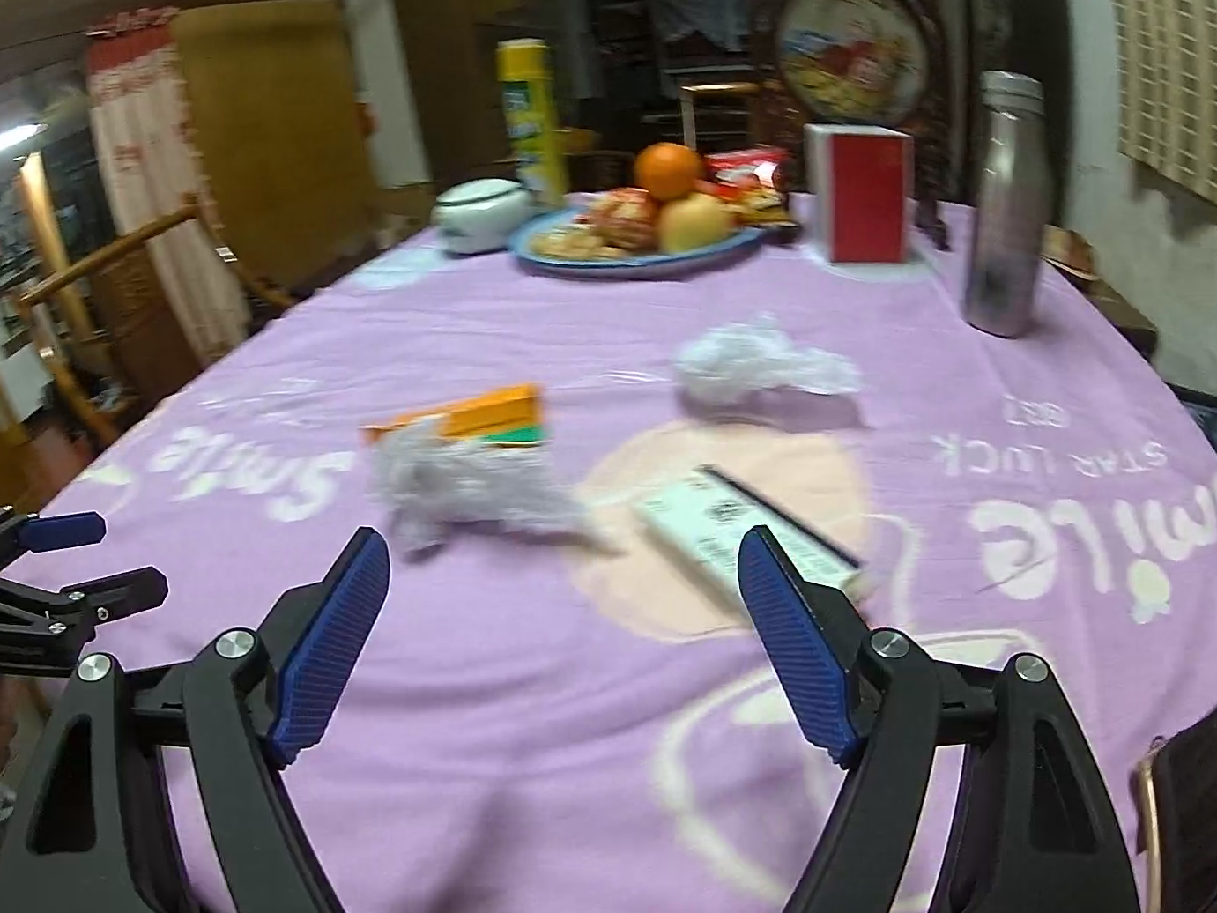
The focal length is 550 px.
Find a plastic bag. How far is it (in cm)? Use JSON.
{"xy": [438, 482], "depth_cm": 25.9}
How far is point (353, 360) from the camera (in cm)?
49.3
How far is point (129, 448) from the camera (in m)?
0.406
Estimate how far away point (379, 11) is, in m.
2.082
